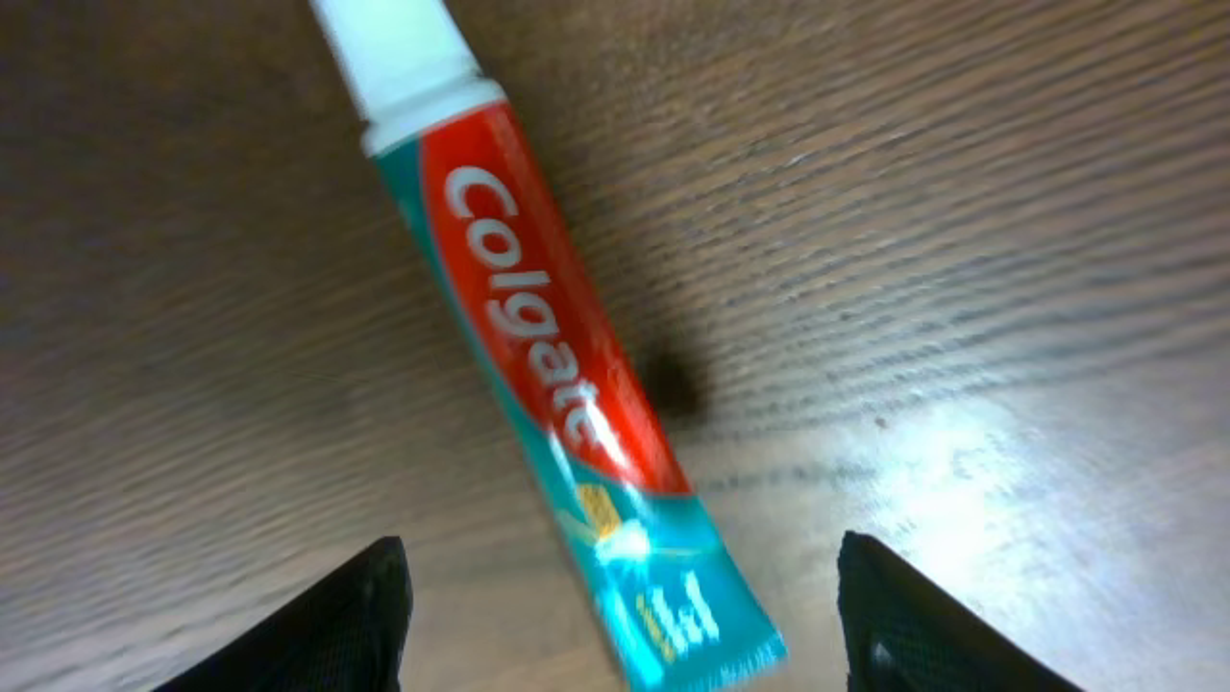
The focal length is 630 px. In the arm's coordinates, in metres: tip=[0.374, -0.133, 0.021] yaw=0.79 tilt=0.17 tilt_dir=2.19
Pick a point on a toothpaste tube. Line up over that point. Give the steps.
Toothpaste tube: pixel (688, 627)
Where the gripper would land: (606, 515)
Error right in the picture ≈ 0.017 m
Error up in the picture ≈ -0.028 m
Picture right, in the arm's axes = (cos(yaw), sin(yaw)) = (cos(0.79), sin(0.79)) = (0.704, 0.710)
Picture up, in the arm's axes = (-sin(yaw), cos(yaw)) = (-0.710, 0.704)
Move = error right × picture right + error up × picture up = 0.017 × (0.704, 0.710) + (-0.028) × (-0.710, 0.704) = (0.032, -0.008) m
Target = tip + move = (0.374, -0.133) + (0.032, -0.008) = (0.406, -0.141) m
Distance to move = √(0.032² + (-0.008)²) = 0.033 m
Already lined up (within 0.02 m)? 0.033 ≥ 0.02, so no
